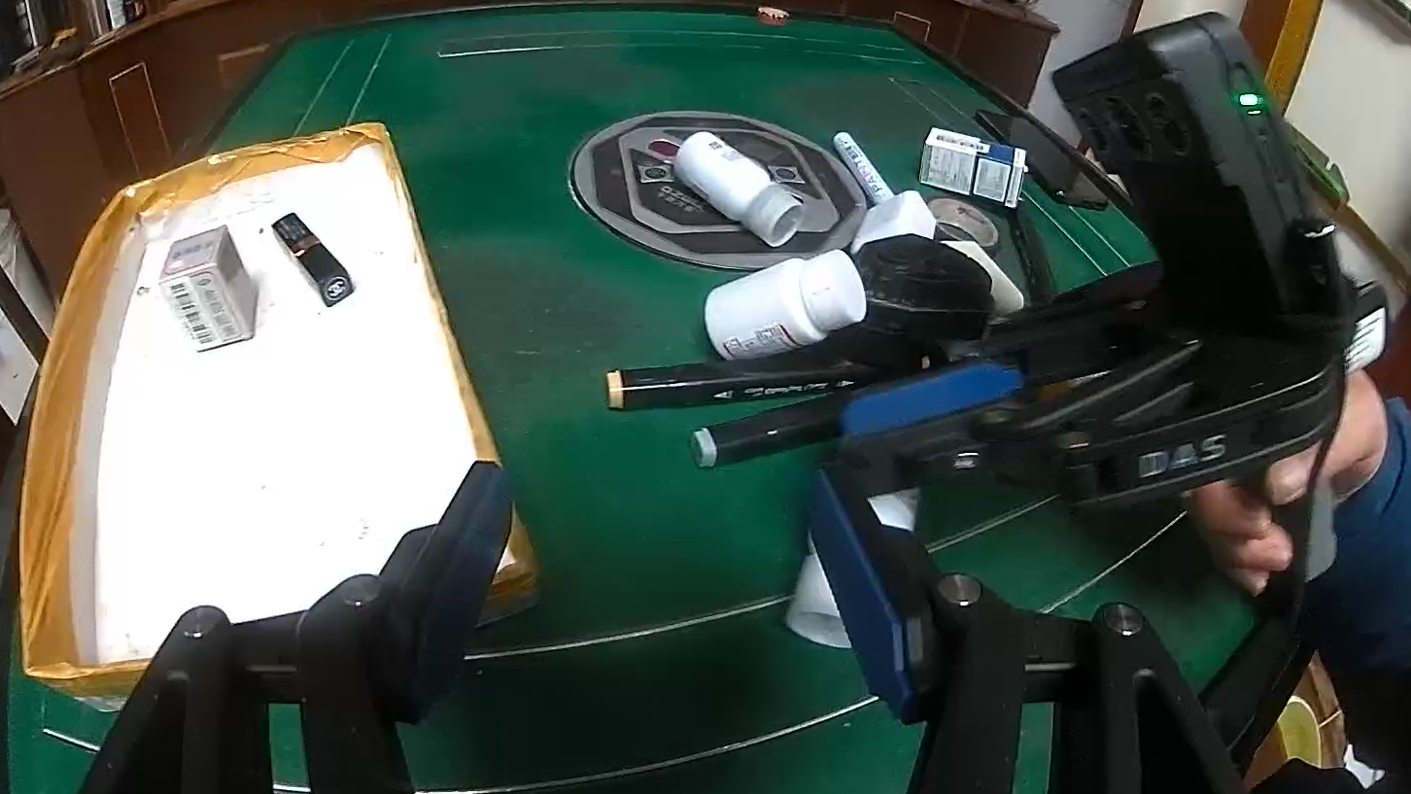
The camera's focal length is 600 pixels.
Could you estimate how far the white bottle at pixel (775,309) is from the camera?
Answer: 23.0 cm or so.
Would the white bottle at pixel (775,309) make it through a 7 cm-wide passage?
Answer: yes
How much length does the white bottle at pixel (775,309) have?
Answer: Maybe 6.7 cm.
